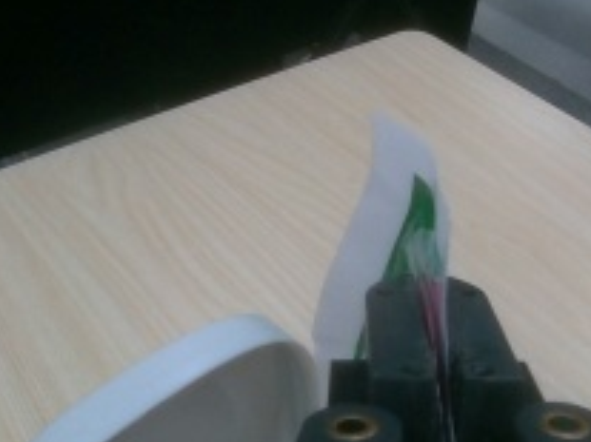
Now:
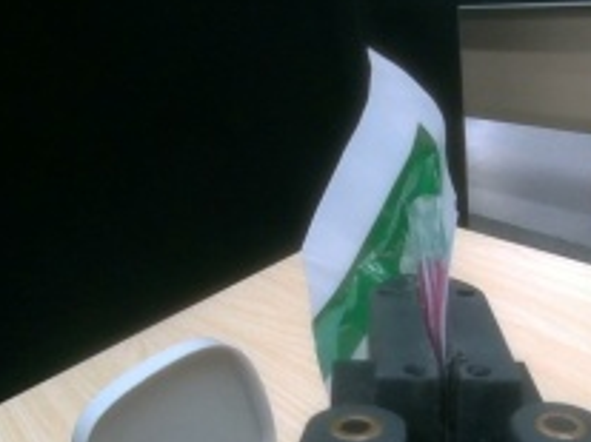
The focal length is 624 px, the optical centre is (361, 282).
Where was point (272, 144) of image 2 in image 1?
out of view
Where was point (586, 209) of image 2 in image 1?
out of view
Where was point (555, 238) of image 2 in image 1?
[552, 80]
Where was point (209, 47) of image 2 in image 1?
out of view
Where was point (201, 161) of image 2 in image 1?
out of view
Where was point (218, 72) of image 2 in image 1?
out of view
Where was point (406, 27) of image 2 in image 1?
out of view
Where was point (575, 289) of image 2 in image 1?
out of view
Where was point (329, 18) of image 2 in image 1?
out of view
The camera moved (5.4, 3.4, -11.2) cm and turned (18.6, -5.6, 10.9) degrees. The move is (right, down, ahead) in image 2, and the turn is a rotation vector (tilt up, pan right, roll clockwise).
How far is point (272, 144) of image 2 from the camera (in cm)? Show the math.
In image 1: out of view, so can't triangulate
Depth by eye ≈ 112.0 cm
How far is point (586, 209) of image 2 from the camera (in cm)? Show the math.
In image 1: out of view, so can't triangulate
Depth by eye ≈ 205.0 cm
